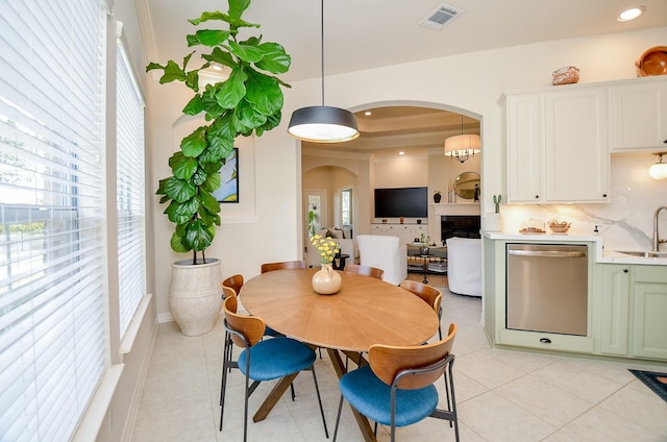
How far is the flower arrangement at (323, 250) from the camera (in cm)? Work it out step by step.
Endpoints: (322, 235), (322, 264)
Physical size ~ 20.5 cm
Size in pixels = 264 - 235 = 29 px
Focal length ~ 310 px
Depth = focal length * physical size / size in pixels = 310 * 20.5 / 29 = 219.1 cm
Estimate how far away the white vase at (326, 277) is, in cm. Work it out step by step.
Endpoints: (311, 280), (342, 280)
Physical size ~ 20.4 cm
Size in pixels = 342 - 311 = 31 px
Depth = focal length * physical size / size in pixels = 310 * 20.4 / 31 = 204.0 cm
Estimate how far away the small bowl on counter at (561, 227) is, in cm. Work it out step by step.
Endpoints: (548, 223), (570, 227)
Physical size ~ 21.6 cm
Size in pixels = sqrt((570 - 548)**2 + (227 - 223)**2) = 22 px
Depth = focal length * physical size / size in pixels = 310 * 21.6 / 22 = 304.4 cm
